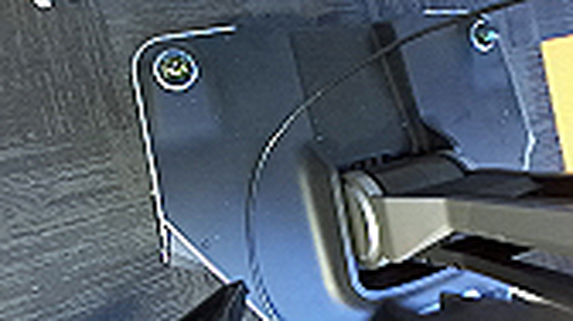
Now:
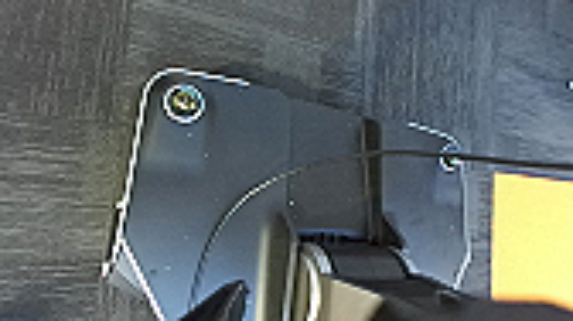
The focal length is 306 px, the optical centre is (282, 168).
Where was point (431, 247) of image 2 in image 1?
[486, 139]
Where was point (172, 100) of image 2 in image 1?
[162, 71]
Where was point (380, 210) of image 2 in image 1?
[418, 117]
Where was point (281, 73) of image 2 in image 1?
[272, 13]
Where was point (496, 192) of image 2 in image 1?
[547, 64]
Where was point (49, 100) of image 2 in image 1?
[61, 119]
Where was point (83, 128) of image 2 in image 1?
[102, 134]
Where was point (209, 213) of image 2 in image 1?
[240, 173]
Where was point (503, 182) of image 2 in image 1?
[552, 50]
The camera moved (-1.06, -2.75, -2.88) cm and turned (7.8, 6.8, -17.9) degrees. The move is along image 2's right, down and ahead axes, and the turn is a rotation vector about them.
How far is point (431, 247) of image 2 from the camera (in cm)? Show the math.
In image 1: (486, 139)
Lens distortion: small
With the camera's turn undone = (486, 139) rotated by (-7.8, -6.8, 17.9) degrees = (432, 236)
Disparity in y = 236 - 247 = -11 px
Pixels from centre = 236 - 168 = 68 px
Depth = (focal length × move down - pixels from centre × move ahead) / disparity = (306 × (-2.75) - 68 × (-2.88)) / (-11) = (-841.5 - (-195.84)) / (-11) = -645.66 / (-11) = 58.7 cm
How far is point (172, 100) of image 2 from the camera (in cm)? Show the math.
In image 1: (162, 71)
Lens distortion: small
With the camera's turn undone = (162, 71) rotated by (-7.8, -6.8, 17.9) degrees = (155, 74)
Disparity in y = 74 - 100 = -26 px
Pixels from centre = 74 - 168 = -94 px
Depth = (focal length × move down - pixels from centre × move ahead) / disparity = (306 × (-2.75) - (-94) × (-2.88)) / (-26) = (-841.5 - 270.72) / (-26) = -1112.22 / (-26) = 42.8 cm
